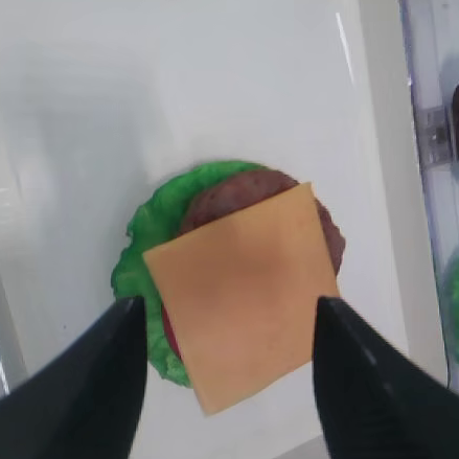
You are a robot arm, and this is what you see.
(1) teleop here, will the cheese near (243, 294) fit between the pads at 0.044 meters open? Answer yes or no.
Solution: no
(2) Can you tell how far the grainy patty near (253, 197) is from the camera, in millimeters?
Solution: 245 millimeters
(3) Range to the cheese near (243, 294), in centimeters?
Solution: 22.8 centimeters
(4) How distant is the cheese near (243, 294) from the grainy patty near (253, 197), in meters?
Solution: 0.047 meters
